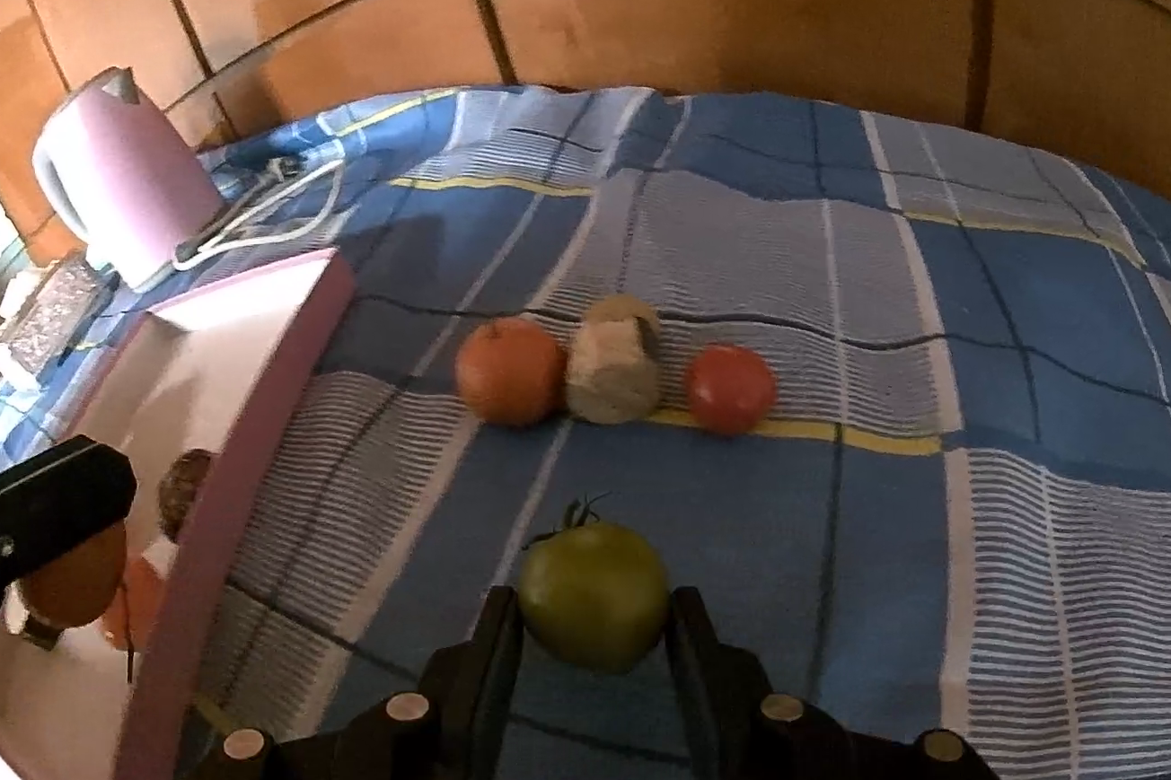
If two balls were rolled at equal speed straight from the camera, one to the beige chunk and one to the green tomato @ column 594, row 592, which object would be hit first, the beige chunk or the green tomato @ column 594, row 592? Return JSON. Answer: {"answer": "the green tomato"}
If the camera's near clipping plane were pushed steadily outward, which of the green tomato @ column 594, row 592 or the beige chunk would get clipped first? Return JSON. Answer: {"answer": "the green tomato"}
